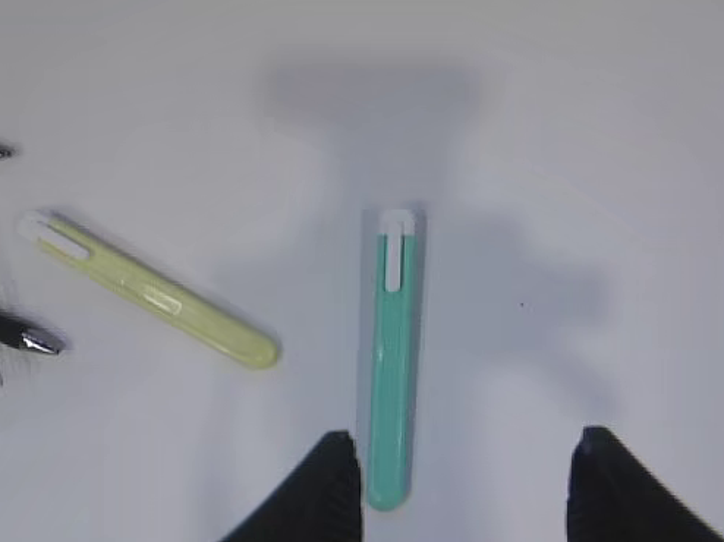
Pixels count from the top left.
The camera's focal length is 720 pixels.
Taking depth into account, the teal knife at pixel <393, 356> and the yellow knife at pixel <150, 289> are 111 mm apart.
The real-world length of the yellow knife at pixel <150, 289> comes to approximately 128 mm.
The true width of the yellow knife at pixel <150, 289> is 17 mm.
